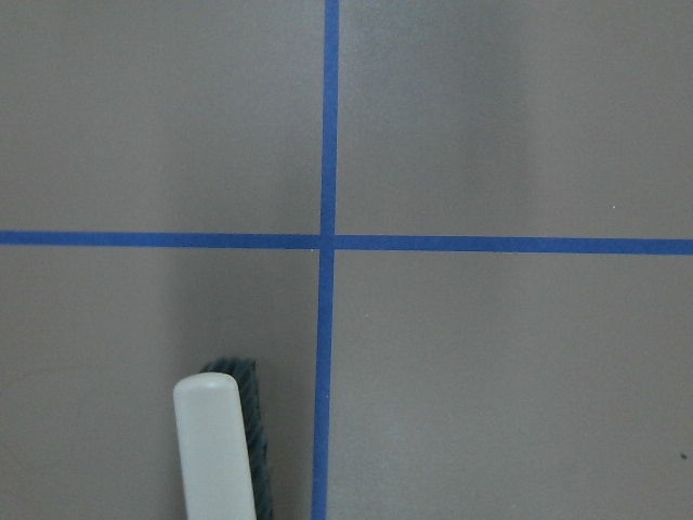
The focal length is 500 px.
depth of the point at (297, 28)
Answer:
Approx. 34.2 cm.
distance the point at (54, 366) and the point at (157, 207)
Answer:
Approx. 13.1 cm.
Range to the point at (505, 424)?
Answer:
Approx. 32.6 cm.
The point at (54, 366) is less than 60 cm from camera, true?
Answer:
Yes.
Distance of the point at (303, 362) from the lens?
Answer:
Approx. 33.5 cm.
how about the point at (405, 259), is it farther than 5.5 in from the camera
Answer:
Yes.
